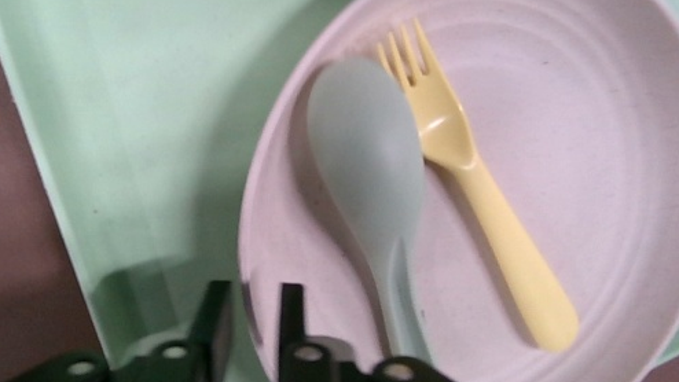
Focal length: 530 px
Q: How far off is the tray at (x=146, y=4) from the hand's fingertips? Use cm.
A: approximately 10.6 cm
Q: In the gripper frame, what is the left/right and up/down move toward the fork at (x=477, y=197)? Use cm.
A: right: 7.9 cm; up: 3.6 cm
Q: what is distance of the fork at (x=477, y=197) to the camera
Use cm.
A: approximately 19.5 cm
